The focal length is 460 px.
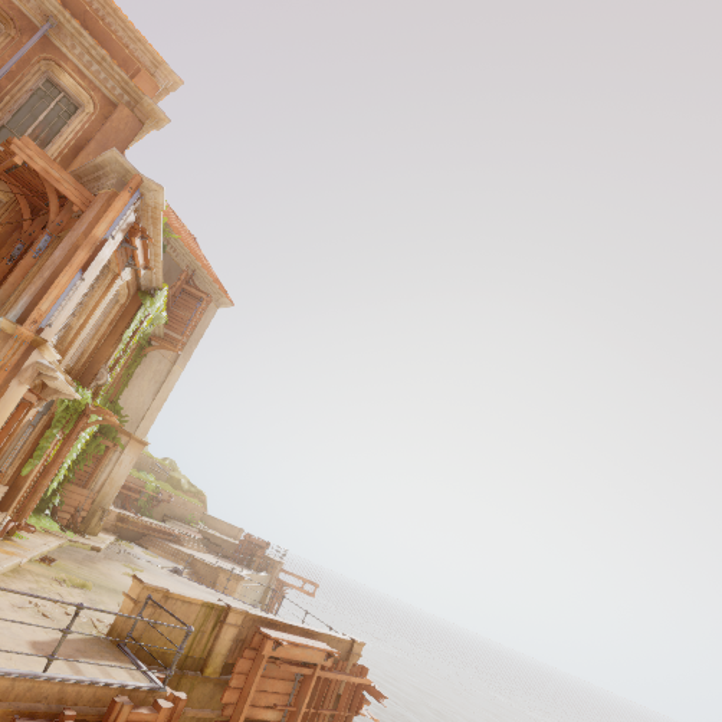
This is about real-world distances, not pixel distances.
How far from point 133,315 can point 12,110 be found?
6196 mm

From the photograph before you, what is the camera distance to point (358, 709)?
13322mm

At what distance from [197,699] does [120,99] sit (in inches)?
642

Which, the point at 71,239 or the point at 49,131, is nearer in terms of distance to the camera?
the point at 71,239

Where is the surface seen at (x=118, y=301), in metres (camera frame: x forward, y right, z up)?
(14.79, -7.99, 1.91)

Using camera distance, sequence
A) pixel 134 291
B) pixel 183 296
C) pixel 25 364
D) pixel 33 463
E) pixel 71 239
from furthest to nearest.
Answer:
pixel 183 296 > pixel 134 291 > pixel 33 463 > pixel 71 239 > pixel 25 364

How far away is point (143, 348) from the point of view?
20.1m

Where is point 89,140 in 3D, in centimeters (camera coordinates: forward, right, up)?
(1318, -783, 629)

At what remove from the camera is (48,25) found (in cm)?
1237

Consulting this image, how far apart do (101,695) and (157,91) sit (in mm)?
19497

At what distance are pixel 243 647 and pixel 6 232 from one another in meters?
12.2

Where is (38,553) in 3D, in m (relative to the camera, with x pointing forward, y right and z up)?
(11.94, -8.96, -5.33)

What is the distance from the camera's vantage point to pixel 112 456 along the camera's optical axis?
19601 mm

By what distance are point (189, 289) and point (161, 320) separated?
369 centimetres

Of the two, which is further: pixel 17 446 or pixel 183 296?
pixel 183 296

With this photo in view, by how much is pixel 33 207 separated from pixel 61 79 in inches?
152

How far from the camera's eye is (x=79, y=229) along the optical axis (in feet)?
33.8

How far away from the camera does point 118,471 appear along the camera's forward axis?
19862 millimetres

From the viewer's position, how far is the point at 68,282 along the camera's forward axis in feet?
30.1

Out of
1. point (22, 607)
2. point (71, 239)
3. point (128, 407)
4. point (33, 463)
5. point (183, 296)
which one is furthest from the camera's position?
point (183, 296)

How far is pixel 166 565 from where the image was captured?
68.2 feet

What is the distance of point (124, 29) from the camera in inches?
662

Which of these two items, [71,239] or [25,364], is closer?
[25,364]
